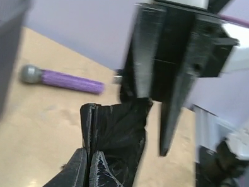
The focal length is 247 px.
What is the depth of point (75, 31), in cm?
83.7
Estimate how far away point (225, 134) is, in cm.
86.5
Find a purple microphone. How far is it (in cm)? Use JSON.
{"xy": [64, 78], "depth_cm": 69.3}
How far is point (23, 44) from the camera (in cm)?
78.0
